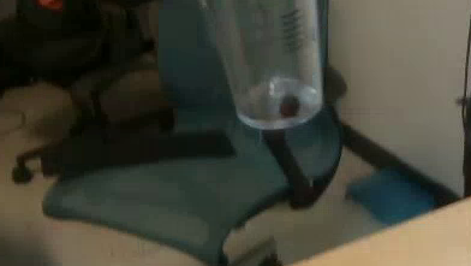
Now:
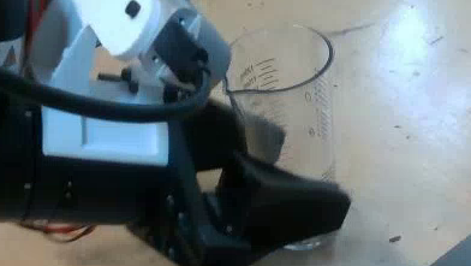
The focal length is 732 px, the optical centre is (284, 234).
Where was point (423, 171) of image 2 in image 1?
out of view
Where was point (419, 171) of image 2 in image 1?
out of view
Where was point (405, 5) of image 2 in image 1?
out of view
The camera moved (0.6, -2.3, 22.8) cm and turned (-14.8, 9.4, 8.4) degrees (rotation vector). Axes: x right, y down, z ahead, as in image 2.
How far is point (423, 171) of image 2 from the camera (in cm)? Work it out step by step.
Match in image 1: out of view, so can't triangulate
Estimated depth ≈ 43.6 cm
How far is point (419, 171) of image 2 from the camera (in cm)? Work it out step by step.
Match in image 1: out of view, so can't triangulate
Estimated depth ≈ 43.6 cm
